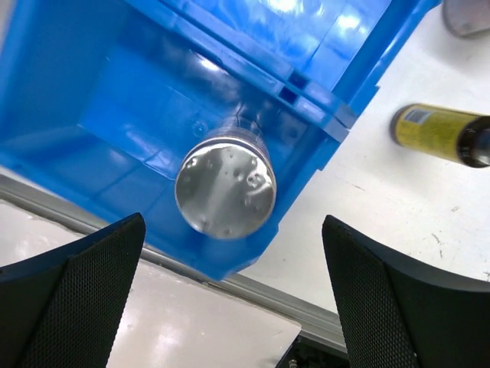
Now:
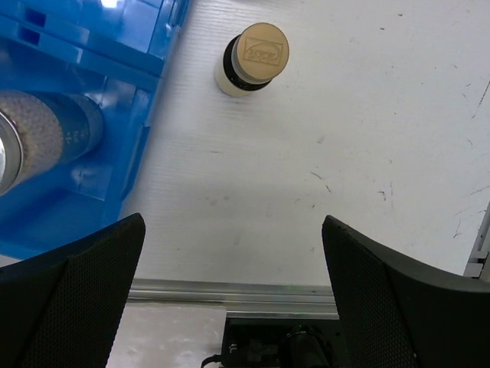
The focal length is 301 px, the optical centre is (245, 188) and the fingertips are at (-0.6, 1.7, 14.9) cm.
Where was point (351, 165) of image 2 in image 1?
[471, 240]
